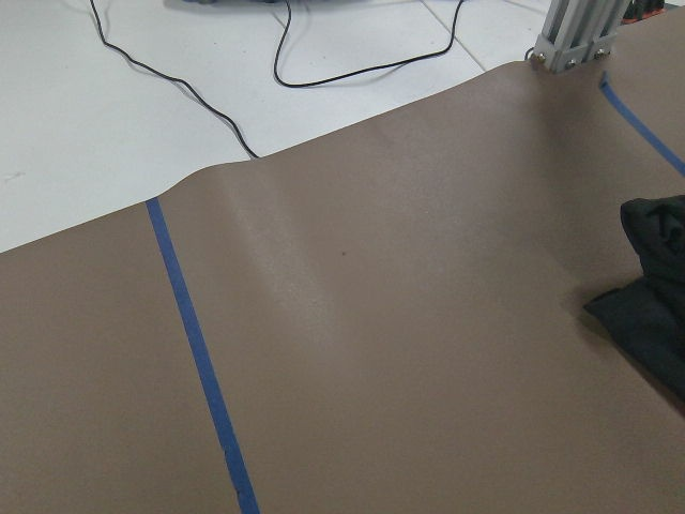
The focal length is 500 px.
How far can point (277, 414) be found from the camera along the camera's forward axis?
0.316 metres

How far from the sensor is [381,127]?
43.4cm

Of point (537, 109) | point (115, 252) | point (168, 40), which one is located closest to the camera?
point (115, 252)

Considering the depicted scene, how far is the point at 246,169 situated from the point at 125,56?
1.240 feet

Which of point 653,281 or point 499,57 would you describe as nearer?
point 653,281

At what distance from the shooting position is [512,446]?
0.983 ft

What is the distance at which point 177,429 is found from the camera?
0.315 meters

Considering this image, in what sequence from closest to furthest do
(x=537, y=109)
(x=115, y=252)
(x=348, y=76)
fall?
(x=115, y=252) → (x=537, y=109) → (x=348, y=76)

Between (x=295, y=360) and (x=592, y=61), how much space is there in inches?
15.03

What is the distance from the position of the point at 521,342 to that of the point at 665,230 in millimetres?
118

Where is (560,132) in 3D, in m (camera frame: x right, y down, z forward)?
(0.184, -0.108, 0.421)

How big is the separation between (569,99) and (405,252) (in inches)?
8.52

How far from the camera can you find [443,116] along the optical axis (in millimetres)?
437

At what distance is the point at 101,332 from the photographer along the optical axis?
1.150 ft

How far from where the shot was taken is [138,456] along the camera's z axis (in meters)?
0.308

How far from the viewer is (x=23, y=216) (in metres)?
0.535

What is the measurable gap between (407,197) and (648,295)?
0.181 metres

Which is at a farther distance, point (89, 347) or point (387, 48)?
point (387, 48)

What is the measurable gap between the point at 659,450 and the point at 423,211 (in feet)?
0.715

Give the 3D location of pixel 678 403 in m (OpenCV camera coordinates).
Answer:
(0.208, 0.089, 0.308)

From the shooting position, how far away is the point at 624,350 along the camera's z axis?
0.326 metres

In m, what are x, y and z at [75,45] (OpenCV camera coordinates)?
(-0.366, -0.293, 0.678)

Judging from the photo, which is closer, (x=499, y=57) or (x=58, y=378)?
(x=58, y=378)
